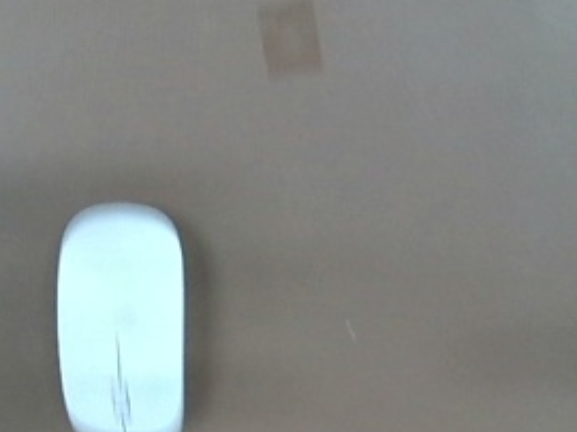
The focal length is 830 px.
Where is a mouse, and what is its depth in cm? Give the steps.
Location: (122, 311)
Edges: (58, 328), (182, 328)
Size in pixels = 182 − 58 = 124 px
Actual size ≈ 5.7 cm
Distance = focal length × actual size ÷ size in pixels = 830 × 5.7 ÷ 124 = 38.2 cm
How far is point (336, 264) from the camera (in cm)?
37.7
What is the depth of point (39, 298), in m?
0.39
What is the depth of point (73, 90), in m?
0.36
